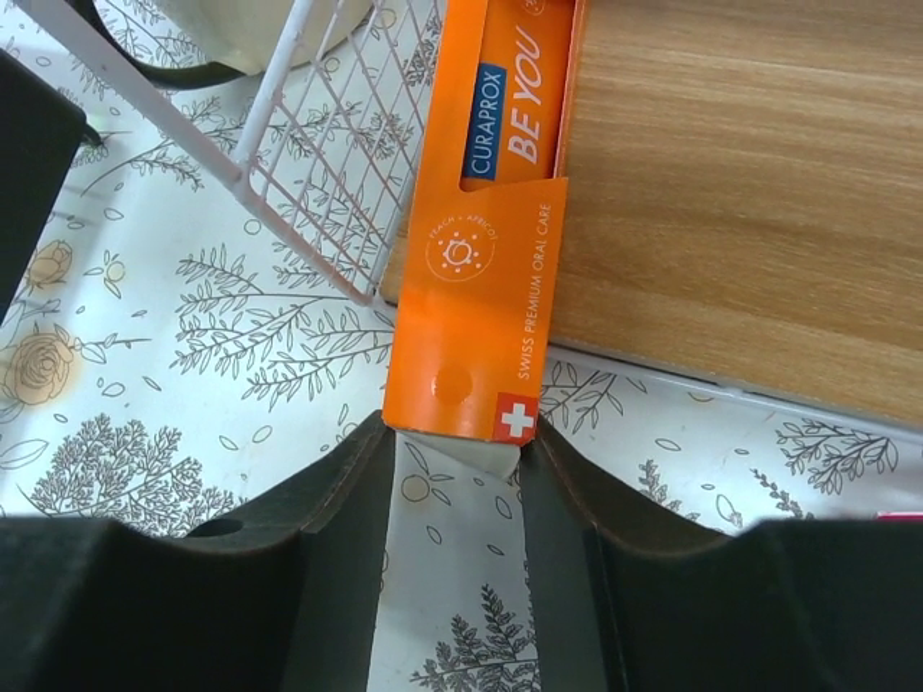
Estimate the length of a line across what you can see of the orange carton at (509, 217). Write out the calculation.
Real size ≈ 3.2 cm
Opposite edges: (413, 205), (562, 224)
Size in the image = sqrt((562 - 413)^2 + (224 - 205)^2) = 150 px
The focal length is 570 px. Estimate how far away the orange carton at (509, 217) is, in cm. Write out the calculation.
Distance from the camera = focal length * real size / size in the image = 570 * 3.2 / 150 = 12.2 cm
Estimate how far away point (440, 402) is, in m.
0.119
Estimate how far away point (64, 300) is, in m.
0.207
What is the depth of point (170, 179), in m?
0.210
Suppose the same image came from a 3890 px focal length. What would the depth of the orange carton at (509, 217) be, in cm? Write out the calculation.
Distance from the camera = focal length * real size / size in the image = 3890 * 3.2 / 150 = 83.0 cm
